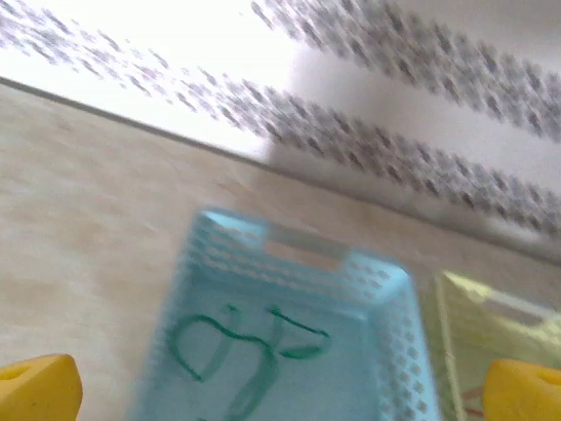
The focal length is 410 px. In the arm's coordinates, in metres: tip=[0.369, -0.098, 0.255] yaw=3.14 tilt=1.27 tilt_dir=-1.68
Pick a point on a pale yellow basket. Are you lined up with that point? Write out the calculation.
Pale yellow basket: at (479, 324)
Going straight down, the gripper lands: below the image
Offset right in the image ≈ 0.303 m
Offset up in the image ≈ 0.200 m
Image right, in the arm's axes = (cos(yaw), sin(yaw)) = (cos(3.14), sin(3.14)) = (-1.000, 0.002)
Image up, in the arm's axes = (-sin(yaw), cos(yaw)) = (-0.002, -1.000)
Move = offset right × image right + offset up × image up = 0.303 × (-1.000, 0.002) + 0.200 × (-0.002, -1.000) = (-0.303, -0.199) m
New position = tip + move = (0.369, -0.098) + (-0.303, -0.199) = (0.066, -0.297) m
Length of the move = √((-0.303)² + (-0.199)²) = 0.363 m
Lined up (within 0.02 m)? 0.363 ≥ 0.02, so no
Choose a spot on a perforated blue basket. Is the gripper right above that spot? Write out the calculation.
Perforated blue basket: at (353, 410)
Going straight down, the gripper lands: below the image
Offset right in the image ≈ 0.155 m
Offset up in the image ≈ 0.102 m
Image right, in the arm's axes = (cos(yaw), sin(yaw)) = (cos(3.14), sin(3.14)) = (-1.000, 0.002)
Image up, in the arm's axes = (-sin(yaw), cos(yaw)) = (-0.002, -1.000)
Move = offset right × image right + offset up × image up = 0.155 × (-1.000, 0.002) + 0.102 × (-0.002, -1.000) = (-0.155, -0.102) m
New position = tip + move = (0.369, -0.098) + (-0.155, -0.102) = (0.214, -0.200) m
Length of the move = √((-0.155)² + (-0.102)²) = 0.186 m
Lined up (within 0.02 m)? 0.186 ≥ 0.02, so no
